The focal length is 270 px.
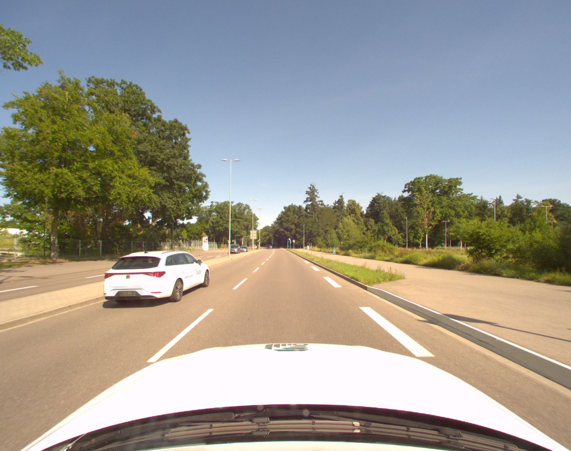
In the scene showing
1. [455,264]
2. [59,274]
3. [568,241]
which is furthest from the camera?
[59,274]

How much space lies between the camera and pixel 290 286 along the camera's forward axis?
952cm

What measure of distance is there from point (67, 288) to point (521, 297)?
50.2 feet

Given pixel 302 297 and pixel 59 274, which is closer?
pixel 302 297

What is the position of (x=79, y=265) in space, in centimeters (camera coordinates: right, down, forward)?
(-1702, 330, 2154)

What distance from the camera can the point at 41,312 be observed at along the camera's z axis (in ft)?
19.7

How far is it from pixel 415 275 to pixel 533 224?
105 feet

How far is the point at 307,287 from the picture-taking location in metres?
9.30

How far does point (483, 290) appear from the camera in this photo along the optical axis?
25.4ft

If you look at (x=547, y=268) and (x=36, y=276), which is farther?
(x=36, y=276)

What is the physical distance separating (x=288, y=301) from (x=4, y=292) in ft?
37.1

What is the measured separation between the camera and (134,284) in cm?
571

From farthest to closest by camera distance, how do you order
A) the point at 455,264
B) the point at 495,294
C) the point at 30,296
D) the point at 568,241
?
the point at 455,264
the point at 568,241
the point at 30,296
the point at 495,294

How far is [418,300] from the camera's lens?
6127mm

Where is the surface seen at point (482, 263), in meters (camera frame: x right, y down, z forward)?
(9.82, 1.88, 13.20)

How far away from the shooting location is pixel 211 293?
8571 millimetres

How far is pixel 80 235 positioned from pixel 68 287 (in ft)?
88.9

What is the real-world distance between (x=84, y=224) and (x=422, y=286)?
131 ft

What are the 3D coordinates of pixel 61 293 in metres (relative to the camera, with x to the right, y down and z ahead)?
(-7.37, 2.22, 8.52)

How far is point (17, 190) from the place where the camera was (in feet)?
66.8

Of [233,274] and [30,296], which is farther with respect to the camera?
[233,274]

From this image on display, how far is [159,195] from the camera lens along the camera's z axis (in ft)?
104

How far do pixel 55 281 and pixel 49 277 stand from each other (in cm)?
342
